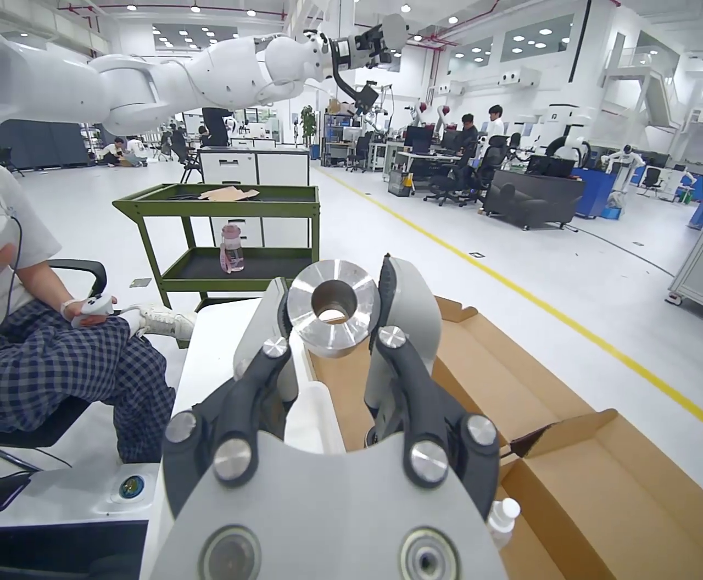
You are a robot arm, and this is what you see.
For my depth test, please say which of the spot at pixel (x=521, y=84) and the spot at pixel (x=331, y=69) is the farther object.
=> the spot at pixel (x=521, y=84)
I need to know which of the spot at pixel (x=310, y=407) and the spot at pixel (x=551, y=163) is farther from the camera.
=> the spot at pixel (x=551, y=163)
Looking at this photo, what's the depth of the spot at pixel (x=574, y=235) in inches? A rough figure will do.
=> 118 in
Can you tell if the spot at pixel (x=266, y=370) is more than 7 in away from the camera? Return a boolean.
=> false
